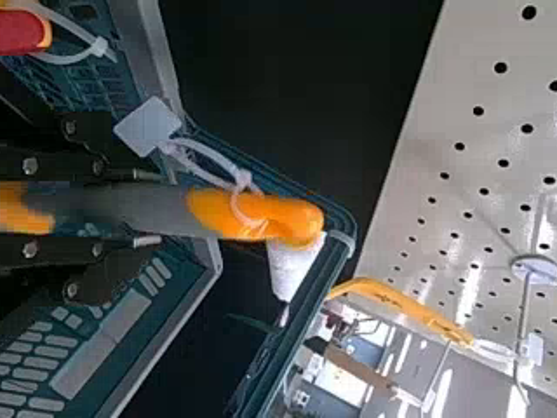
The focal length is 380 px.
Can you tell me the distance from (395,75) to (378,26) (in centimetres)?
3.3

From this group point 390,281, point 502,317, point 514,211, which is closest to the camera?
point 514,211

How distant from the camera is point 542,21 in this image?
0.17 meters

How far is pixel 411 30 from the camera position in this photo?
0.21m

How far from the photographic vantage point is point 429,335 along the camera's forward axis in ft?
1.44

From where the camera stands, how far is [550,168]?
0.694ft

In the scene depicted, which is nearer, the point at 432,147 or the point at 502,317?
the point at 432,147

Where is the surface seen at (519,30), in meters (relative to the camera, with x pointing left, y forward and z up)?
(-0.117, 0.172, 0.087)

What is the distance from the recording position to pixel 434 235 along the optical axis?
310 millimetres

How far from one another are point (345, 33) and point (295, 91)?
0.07 m

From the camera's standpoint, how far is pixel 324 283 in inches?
9.54

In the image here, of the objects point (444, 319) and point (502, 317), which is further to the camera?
point (502, 317)

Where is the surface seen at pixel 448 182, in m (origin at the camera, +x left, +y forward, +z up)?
(-0.122, 0.261, 0.020)

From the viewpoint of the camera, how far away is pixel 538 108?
0.630 ft

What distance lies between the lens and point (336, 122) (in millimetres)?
299

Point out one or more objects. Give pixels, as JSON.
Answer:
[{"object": "red-and-yellow screwdriver", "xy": [14, 25]}]

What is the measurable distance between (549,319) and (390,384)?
0.17 meters
